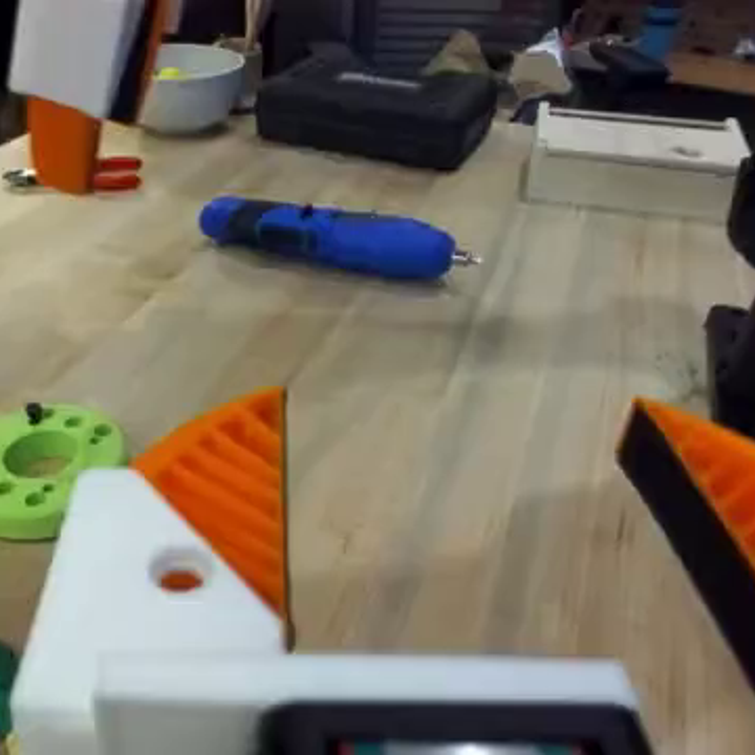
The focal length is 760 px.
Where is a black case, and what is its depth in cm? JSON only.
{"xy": [412, 122], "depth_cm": 76.5}
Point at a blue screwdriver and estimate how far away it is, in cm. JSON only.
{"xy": [378, 244], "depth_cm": 57.3}
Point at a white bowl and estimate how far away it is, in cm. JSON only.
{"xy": [187, 103], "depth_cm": 81.6}
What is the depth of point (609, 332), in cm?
53.8
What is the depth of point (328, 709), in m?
0.100
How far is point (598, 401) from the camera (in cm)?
47.5
